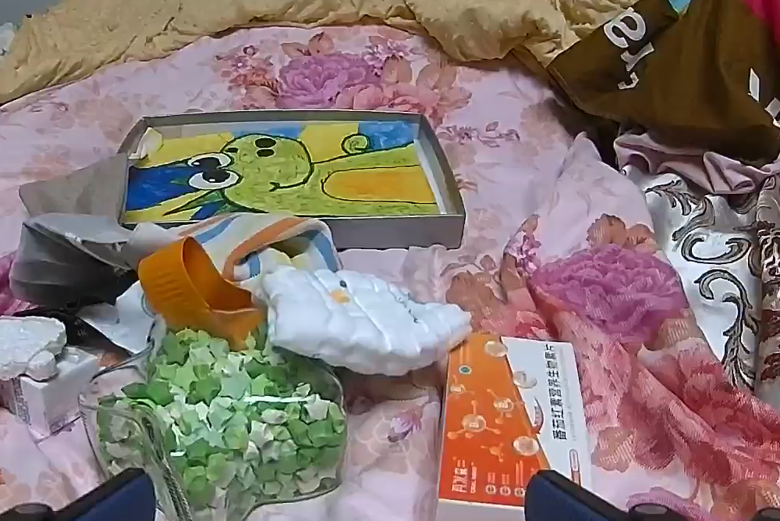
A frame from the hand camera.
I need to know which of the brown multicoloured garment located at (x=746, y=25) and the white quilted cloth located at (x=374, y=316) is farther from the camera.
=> brown multicoloured garment
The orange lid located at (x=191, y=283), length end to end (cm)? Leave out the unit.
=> 8.1
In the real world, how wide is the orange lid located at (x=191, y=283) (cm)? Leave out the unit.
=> 4.7
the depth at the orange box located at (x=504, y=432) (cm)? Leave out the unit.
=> 27.7
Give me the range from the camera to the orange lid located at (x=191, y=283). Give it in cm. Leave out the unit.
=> 34.1
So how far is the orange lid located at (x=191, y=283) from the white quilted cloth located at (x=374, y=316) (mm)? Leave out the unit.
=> 113
